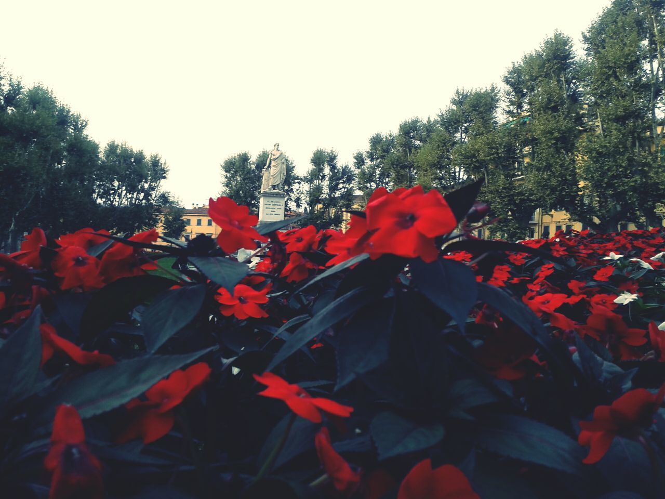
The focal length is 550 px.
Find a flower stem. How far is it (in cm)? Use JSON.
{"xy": [275, 450], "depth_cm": 29.1}
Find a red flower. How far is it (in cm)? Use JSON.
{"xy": [300, 398], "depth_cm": 27.8}
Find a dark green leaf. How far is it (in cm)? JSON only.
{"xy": [113, 385], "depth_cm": 28.6}
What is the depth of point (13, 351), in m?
0.30
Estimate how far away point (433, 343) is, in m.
0.32
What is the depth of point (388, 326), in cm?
33.3
